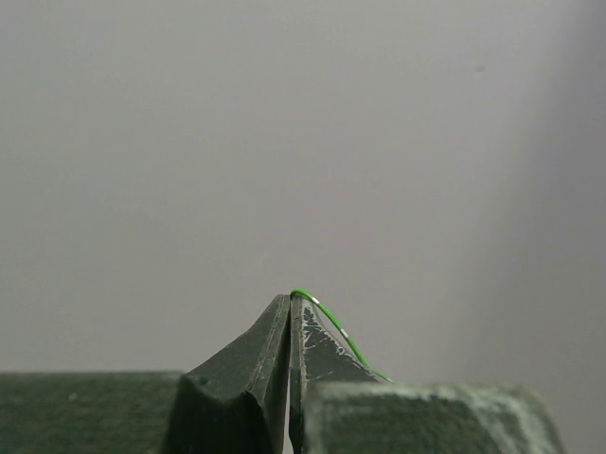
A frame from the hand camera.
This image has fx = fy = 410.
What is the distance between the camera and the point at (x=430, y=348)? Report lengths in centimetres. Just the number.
35.8
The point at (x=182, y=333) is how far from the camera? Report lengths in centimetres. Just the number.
32.0
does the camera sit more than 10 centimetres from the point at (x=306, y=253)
Yes
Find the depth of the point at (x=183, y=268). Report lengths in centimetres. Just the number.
31.5
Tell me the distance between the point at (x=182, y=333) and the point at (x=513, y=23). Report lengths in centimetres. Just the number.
38.5
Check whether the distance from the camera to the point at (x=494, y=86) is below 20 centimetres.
No
